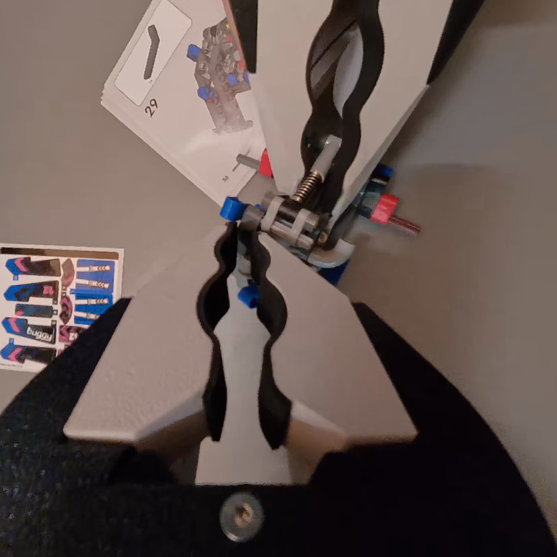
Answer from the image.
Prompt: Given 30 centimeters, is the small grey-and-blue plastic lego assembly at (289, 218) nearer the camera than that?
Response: yes

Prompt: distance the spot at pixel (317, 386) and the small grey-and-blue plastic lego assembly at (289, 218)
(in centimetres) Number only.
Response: 8.3

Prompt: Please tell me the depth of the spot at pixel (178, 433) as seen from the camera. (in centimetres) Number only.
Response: 6.6

